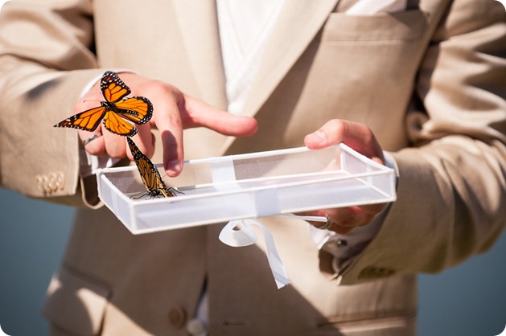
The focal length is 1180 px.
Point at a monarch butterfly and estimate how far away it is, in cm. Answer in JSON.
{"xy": [113, 109], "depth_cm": 101.6}
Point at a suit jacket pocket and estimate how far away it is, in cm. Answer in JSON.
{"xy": [375, 26], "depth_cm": 132.5}
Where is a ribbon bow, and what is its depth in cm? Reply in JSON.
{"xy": [249, 238], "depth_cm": 110.4}
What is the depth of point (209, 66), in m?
1.30
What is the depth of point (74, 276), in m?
1.40
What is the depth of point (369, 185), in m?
1.03
